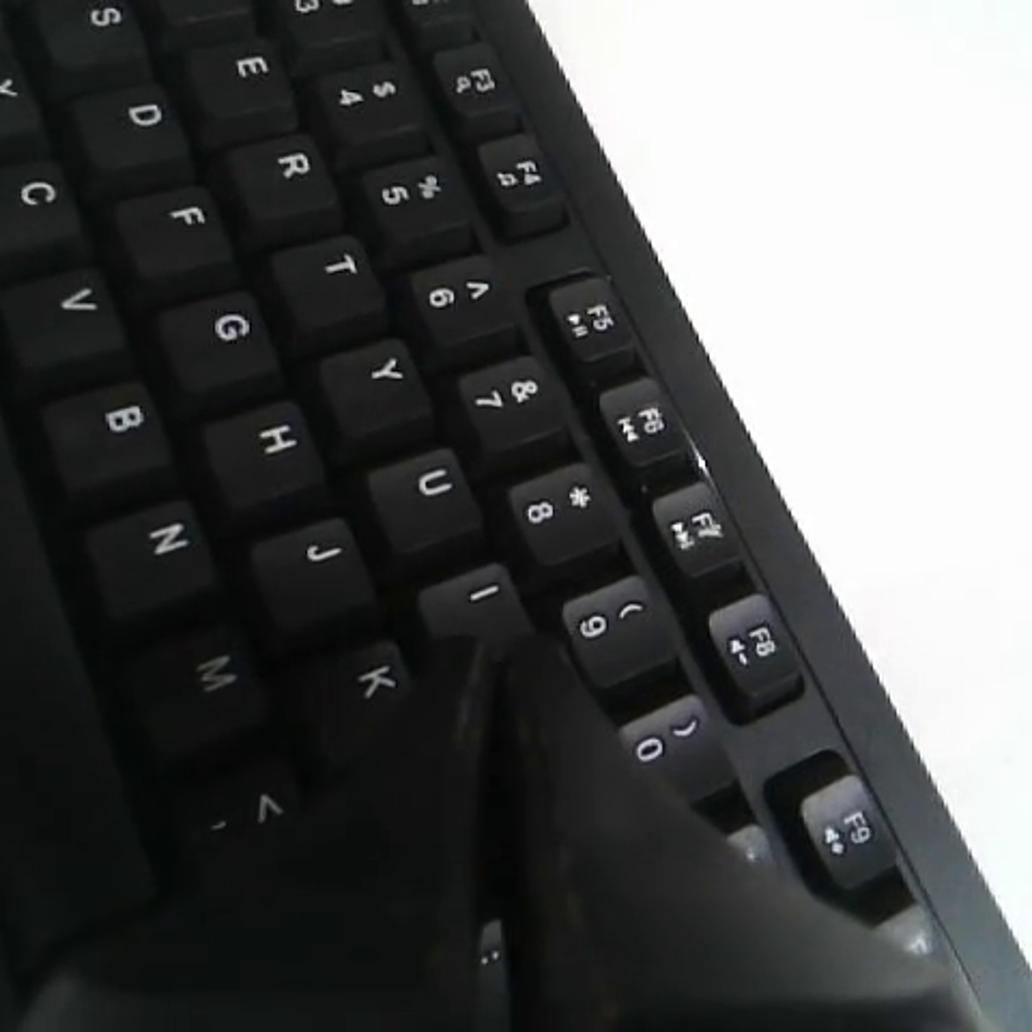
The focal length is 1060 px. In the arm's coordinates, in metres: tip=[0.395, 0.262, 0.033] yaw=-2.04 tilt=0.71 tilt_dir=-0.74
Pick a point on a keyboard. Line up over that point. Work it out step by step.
Keyboard: at (252, 360)
Spot straight below the gripper: (446, 777)
Error right in the picture ≈ -0.030 m
Error up in the picture ≈ 0.059 m
Picture right, in the arm's axes = (cos(yaw), sin(yaw)) = (cos(-2.04), sin(-2.04)) = (-0.452, -0.892)
Picture up, in the arm's axes = (-sin(yaw), cos(yaw)) = (0.892, -0.452)
Move = error right · picture right + error up · picture up = -0.030 · (-0.452, -0.892) + 0.059 · (0.892, -0.452) = (0.066, 0.000) m
New position = tip + move = (0.395, 0.262) + (0.066, 0.000) = (0.461, 0.262) m
Distance to move = √(0.066² + 0.000²) = 0.066 m
Lined up before moving (within 0.02 m)? 0.066 ≥ 0.02, so no
